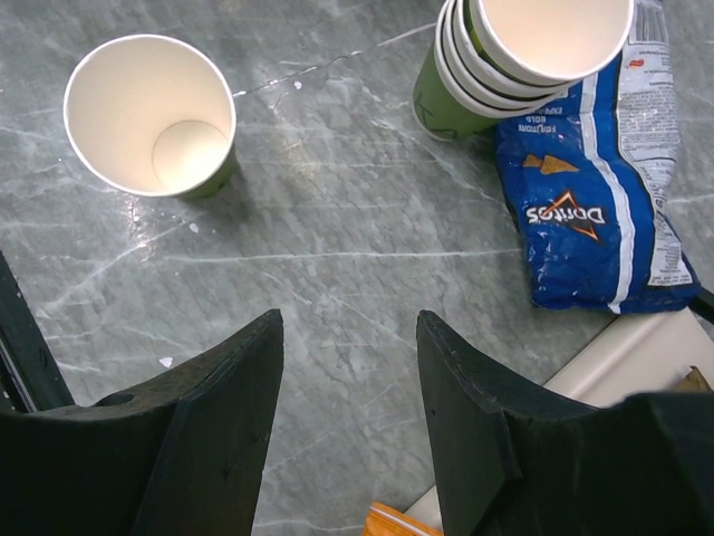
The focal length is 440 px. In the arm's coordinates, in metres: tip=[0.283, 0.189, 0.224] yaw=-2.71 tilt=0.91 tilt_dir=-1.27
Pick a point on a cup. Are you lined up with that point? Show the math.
Cup: pixel (543, 41)
Spot straight below the gripper: (318, 293)
Gap right in the image ≈ 0.104 m
Gap up in the image ≈ 0.134 m
Image right, in the arm's axes = (cos(yaw), sin(yaw)) = (cos(-2.71), sin(-2.71)) = (-0.908, -0.418)
Image up, in the arm's axes = (-sin(yaw), cos(yaw)) = (0.418, -0.908)
Move = gap right × image right + gap up × image up = 0.104 × (-0.908, -0.418) + 0.134 × (0.418, -0.908) = (-0.038, -0.165) m
New position = tip + move = (0.283, 0.189) + (-0.038, -0.165) = (0.245, 0.024) m
Length of the move = √((-0.038)² + (-0.165)²) = 0.169 m
Lined up (within 0.02 m)? 0.169 ≥ 0.02, so no
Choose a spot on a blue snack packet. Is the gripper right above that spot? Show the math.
Blue snack packet: pixel (586, 164)
Spot straight below the gripper: (318, 293)
Gap right in the image ≈ 0.215 m
Gap up in the image ≈ 0.106 m
Image right, in the arm's axes = (cos(yaw), sin(yaw)) = (cos(-2.71), sin(-2.71)) = (-0.908, -0.418)
Image up, in the arm's axes = (-sin(yaw), cos(yaw)) = (0.418, -0.908)
Move = gap right × image right + gap up × image up = 0.215 × (-0.908, -0.418) + 0.106 × (0.418, -0.908) = (-0.151, -0.186) m
New position = tip + move = (0.283, 0.189) + (-0.151, -0.186) = (0.132, 0.003) m
Length of the move = √((-0.151)² + (-0.186)²) = 0.240 m
Lined up (within 0.02 m)? 0.240 ≥ 0.02, so no
